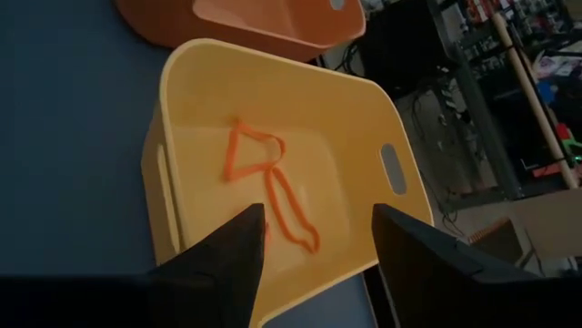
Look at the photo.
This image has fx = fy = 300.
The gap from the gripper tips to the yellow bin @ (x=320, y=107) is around 0.16 m.
